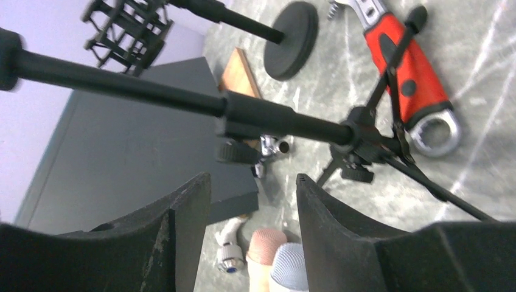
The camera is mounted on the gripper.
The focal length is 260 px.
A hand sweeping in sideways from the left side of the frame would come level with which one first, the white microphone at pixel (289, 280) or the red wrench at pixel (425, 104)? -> The white microphone.
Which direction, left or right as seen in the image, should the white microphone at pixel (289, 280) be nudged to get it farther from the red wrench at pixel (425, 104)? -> Left.
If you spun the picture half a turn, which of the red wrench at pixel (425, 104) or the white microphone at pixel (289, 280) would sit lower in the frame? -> The red wrench.
